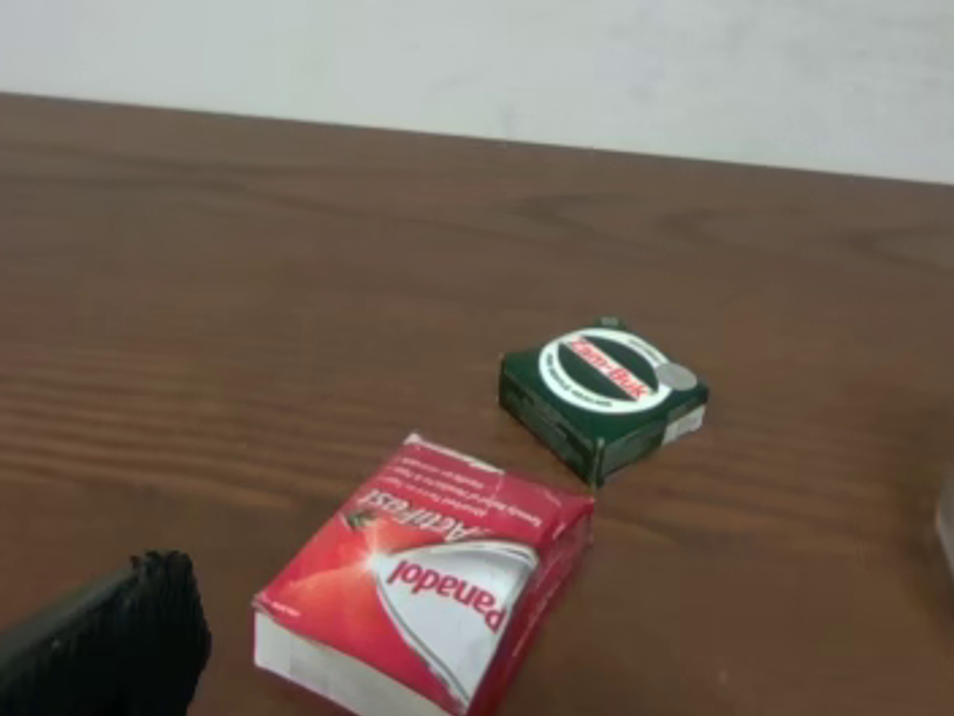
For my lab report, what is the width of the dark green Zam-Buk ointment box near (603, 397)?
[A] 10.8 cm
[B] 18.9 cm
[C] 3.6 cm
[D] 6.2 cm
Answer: [D]
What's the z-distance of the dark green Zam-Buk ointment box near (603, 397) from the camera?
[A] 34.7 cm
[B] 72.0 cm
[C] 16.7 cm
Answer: [A]
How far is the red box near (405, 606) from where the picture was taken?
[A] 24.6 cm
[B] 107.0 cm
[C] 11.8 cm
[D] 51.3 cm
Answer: [A]
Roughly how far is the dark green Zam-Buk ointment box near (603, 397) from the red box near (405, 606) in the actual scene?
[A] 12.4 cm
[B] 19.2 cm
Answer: [A]
